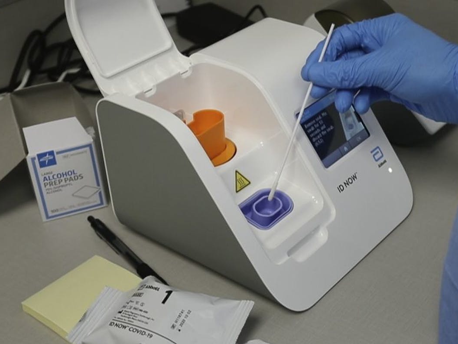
Does the cardboard box @ 63,168 measure less than 4 cm from side to side? Yes or no?
Answer: No.
What would you say the width of the black pen @ 123,250 is?
Answer: 0.9 cm.
If I drew a straight line from the black pen @ 123,250 to the foil test packet @ 161,324, how long would it be?
Answer: 11.8 cm.
